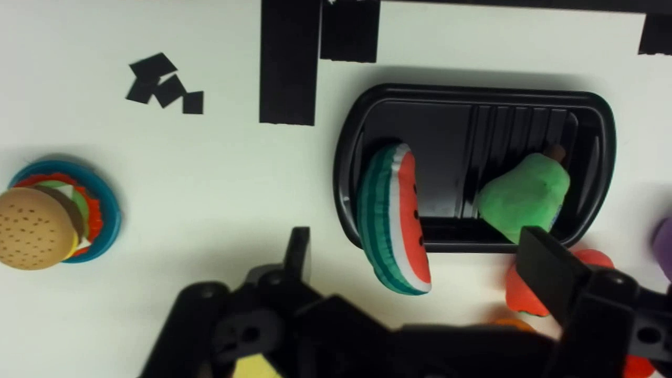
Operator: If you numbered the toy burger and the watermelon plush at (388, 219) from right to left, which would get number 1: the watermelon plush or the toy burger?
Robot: The watermelon plush.
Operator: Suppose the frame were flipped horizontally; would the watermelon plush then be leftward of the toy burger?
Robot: Yes.
